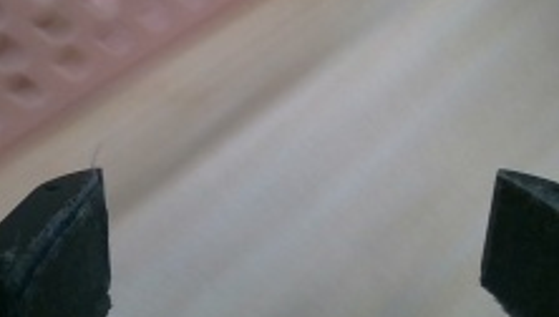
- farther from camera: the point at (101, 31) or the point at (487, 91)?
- the point at (487, 91)
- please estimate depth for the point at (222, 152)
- 6.7 inches
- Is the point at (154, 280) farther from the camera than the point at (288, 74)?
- no
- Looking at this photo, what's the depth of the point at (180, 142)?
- 6.8 inches
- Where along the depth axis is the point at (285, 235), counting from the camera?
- 6.2 inches
